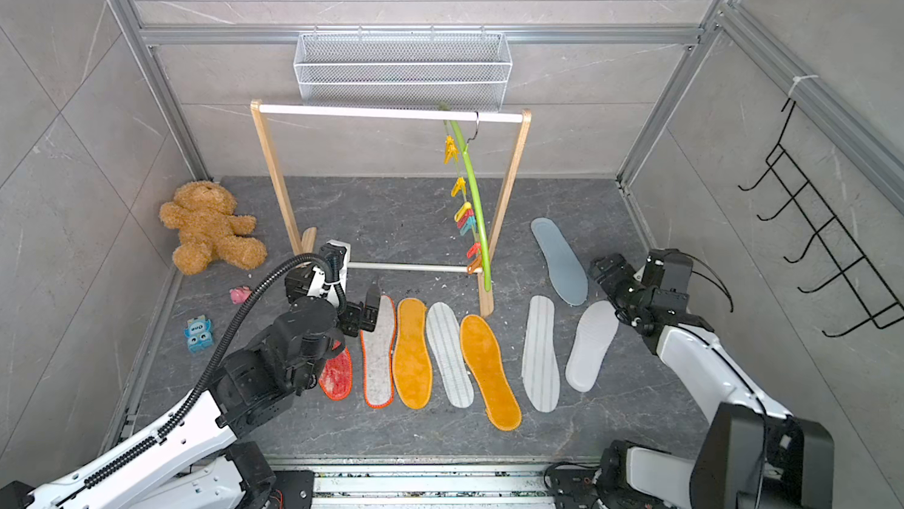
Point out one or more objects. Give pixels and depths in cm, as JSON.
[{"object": "brown teddy bear", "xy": [204, 216], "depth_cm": 103.5}, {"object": "white wire mesh basket", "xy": [449, 79], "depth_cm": 95.5}]
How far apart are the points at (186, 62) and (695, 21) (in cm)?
111.3
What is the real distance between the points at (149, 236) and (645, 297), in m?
1.010
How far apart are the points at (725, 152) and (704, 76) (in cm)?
18.8
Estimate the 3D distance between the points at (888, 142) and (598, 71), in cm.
52.2
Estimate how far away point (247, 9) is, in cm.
90.6
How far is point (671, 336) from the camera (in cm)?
59.9
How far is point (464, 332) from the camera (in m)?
0.938
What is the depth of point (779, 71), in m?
0.747
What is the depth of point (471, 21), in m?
0.934
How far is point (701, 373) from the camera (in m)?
0.527
